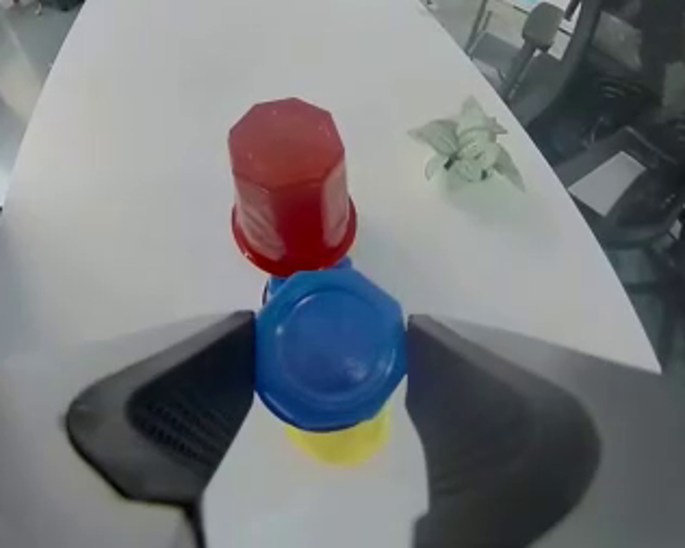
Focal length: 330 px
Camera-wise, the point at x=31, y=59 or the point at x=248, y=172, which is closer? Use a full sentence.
When the point at x=31, y=59 and the point at x=248, y=172 are compared by distance to the camera, the closer is the point at x=248, y=172.

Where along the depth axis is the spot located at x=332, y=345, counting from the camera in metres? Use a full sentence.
From the lens, the spot located at x=332, y=345 is about 0.106 m away.

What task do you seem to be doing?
Moving or stacking cups

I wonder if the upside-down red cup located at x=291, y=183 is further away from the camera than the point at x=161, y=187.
no

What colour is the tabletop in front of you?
The tabletop is white.

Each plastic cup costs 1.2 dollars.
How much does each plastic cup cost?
Each plastic cup costs 1.2 dollars.

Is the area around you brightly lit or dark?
Bright

